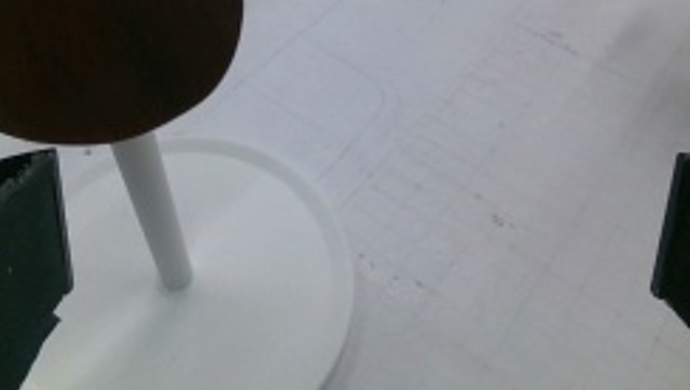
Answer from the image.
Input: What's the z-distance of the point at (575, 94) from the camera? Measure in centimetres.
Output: roughly 48.9 centimetres
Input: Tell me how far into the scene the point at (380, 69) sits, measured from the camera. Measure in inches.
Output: roughly 19.0 inches
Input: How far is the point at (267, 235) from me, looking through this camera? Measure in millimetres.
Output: roughly 377 millimetres
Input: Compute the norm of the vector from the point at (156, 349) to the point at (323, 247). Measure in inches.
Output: roughly 4.4 inches
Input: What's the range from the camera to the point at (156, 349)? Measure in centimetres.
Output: roughly 33.1 centimetres
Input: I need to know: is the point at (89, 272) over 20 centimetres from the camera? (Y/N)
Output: Y
